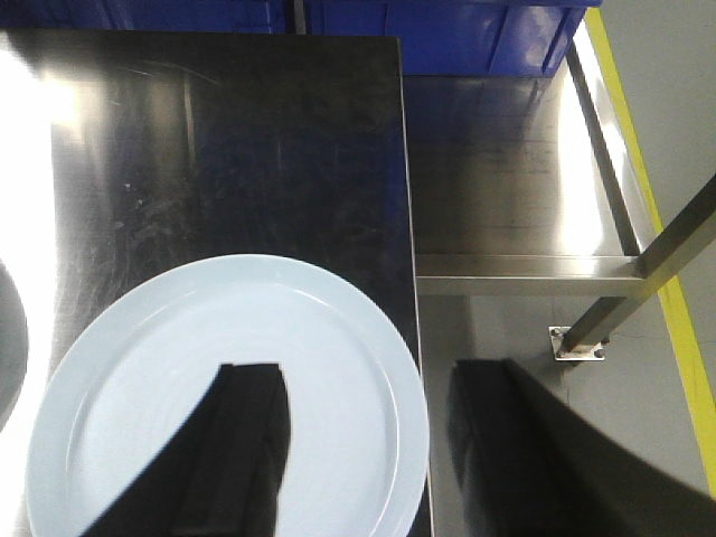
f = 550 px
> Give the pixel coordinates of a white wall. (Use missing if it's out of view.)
missing
> which one is more distant the point at column 158, row 56 or the point at column 515, row 380
Answer in a sentence.
The more distant is the point at column 158, row 56.
> From the viewpoint of this shot, is the point at column 354, row 77 under 20 cm away?
Nope
> Locate the dark shiny steel table and estimate the distance from the camera (cm). (Use missing if it's out of view.)
column 225, row 134, 39 cm
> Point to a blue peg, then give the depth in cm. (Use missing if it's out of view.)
missing
